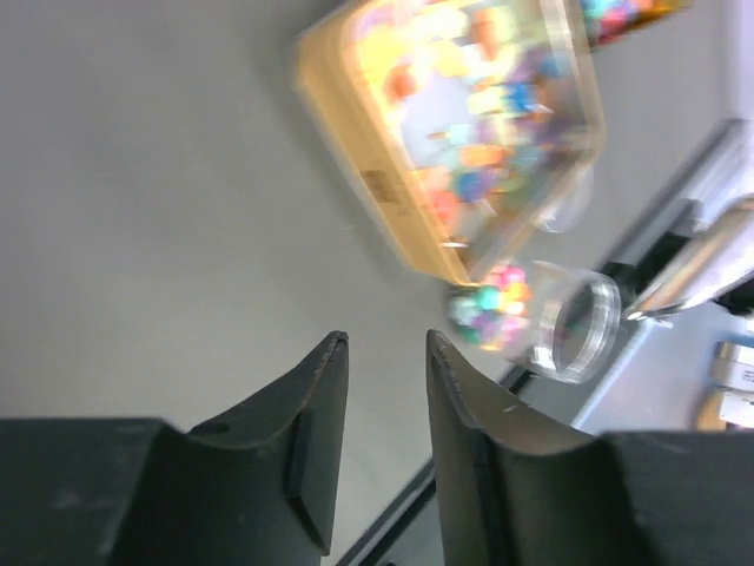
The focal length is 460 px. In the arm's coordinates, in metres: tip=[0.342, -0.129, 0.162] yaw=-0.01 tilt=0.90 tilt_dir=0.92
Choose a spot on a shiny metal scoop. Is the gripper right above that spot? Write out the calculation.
Shiny metal scoop: at (713, 264)
Spot straight below the gripper: (235, 279)
Gap right in the picture ≈ 0.229 m
Gap up in the picture ≈ 0.005 m
Picture right, in the arm's axes = (cos(yaw), sin(yaw)) = (cos(-0.01), sin(-0.01)) = (1.000, -0.010)
Picture up, in the arm's axes = (-sin(yaw), cos(yaw)) = (0.010, 1.000)
Move = gap right · picture right + gap up · picture up = 0.229 · (1.000, -0.010) + 0.005 · (0.010, 1.000) = (0.229, 0.003) m
Goal = tip + move = (0.342, -0.129) + (0.229, 0.003) = (0.571, -0.126) m
Length of the move = √(0.229² + 0.003²) = 0.229 m
Lined up (within 0.02 m)? 0.229 ≥ 0.02, so no
